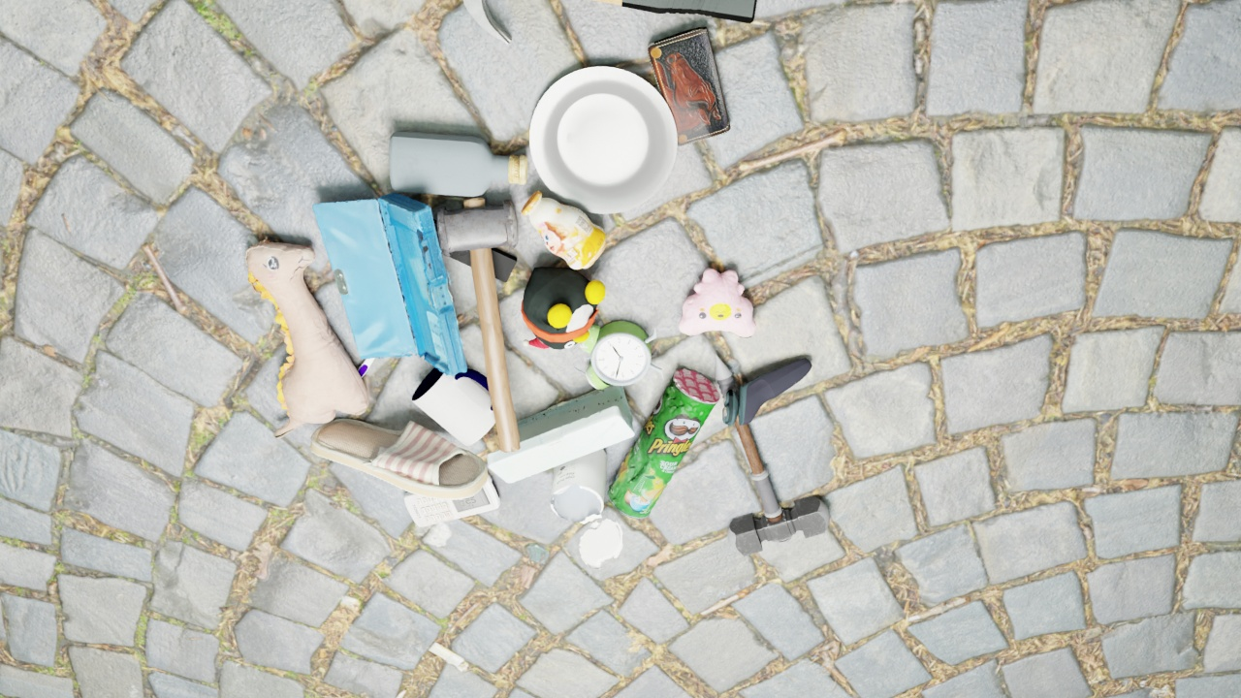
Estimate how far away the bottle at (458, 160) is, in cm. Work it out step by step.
Opposite edges: (389, 163), (527, 171)
Physical size parallel to the image plane: about 16.7 cm
Apparent size = sqrt((527 - 389)^2 + (171 - 163)^2) = 138 px
Focal length: about 890 px
Depth = focal length * physical size / apparent size = 890 * 16.7 / 138 = 107.7 cm
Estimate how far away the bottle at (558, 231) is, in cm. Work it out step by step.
Opposite edges: (527, 200), (599, 257)
Physical size parallel to the image plane: about 11.4 cm
Apparent size = sqrt((599 - 527)^2 + (257 - 200)^2) = 92 px
Depth = focal length * physical size / apparent size = 890 * 11.4 / 92 = 110.3 cm
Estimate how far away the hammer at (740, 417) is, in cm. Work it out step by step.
Opposite edges: (762, 368), (783, 541)
Physical size parallel to the image plane: about 24.8 cm
Apparent size = sqrt((783 - 762)^2 + (541 - 368)^2) = 174 px
Depth = focal length * physical size / apparent size = 890 * 24.8 / 174 = 126.9 cm
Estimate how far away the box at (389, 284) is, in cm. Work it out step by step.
Opposite edges: (404, 195), (446, 374)
Physical size parallel to the image plane: about 23.4 cm
Apparent size = sqrt((446 - 404)^2 + (374 - 195)^2) = 184 px
Depth = focal length * physical size / apparent size = 890 * 23.4 / 184 = 113.2 cm
